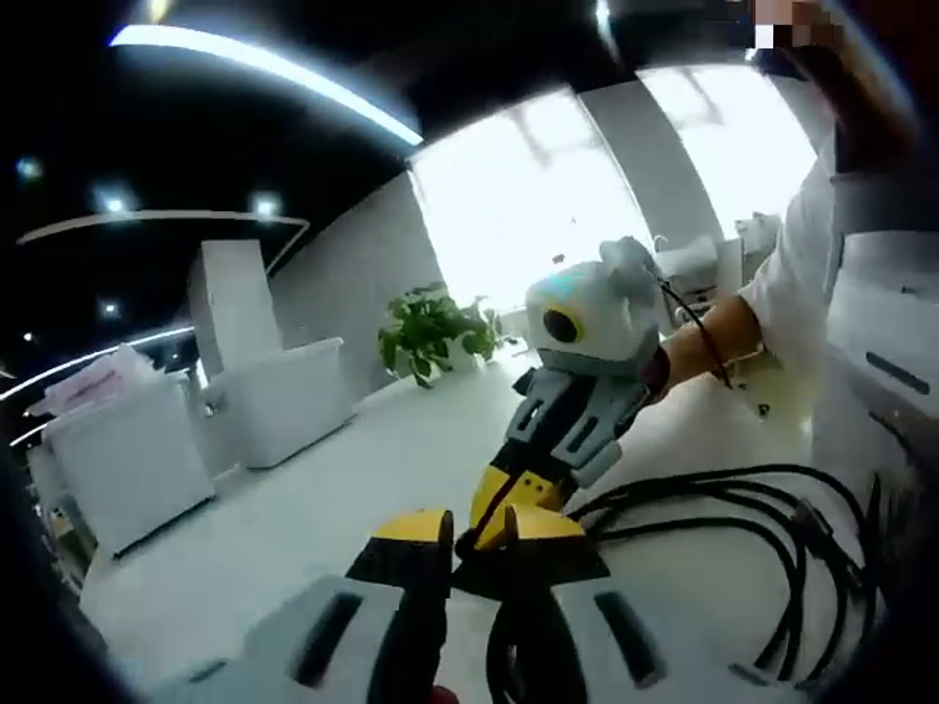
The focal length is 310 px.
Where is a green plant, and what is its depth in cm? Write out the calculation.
Position in the image: (429, 316)
Edge pixels: (382, 356), (480, 310)
Apparent size = √((480 − 382)² + (356 − 310)²) = 108 px
True size ≈ 35.0 cm
Depth = focal length × true size / apparent size = 310 × 35.0 / 108 = 100.5 cm
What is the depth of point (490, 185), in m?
2.387
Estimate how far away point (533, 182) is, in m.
2.254
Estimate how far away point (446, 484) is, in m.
0.288
